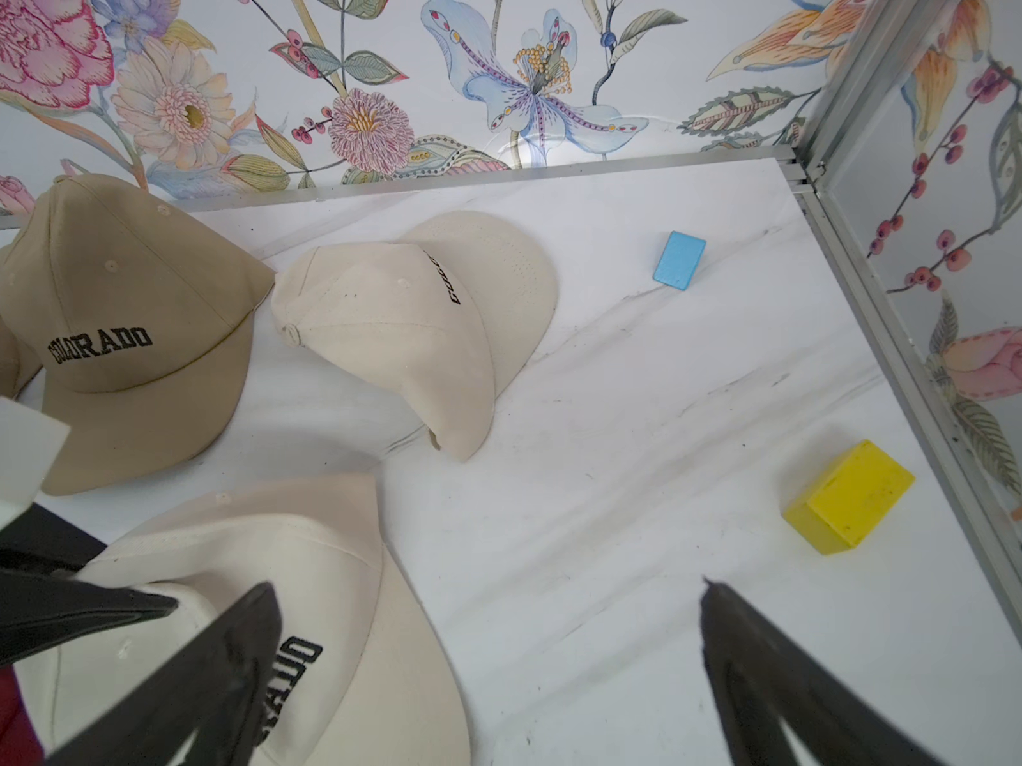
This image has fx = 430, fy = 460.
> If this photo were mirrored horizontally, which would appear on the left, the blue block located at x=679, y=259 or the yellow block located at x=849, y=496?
the yellow block
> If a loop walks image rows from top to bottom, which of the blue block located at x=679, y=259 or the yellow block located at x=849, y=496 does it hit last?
the yellow block
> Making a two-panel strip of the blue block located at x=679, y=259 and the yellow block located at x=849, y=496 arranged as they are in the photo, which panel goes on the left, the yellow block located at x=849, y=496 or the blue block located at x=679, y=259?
the blue block
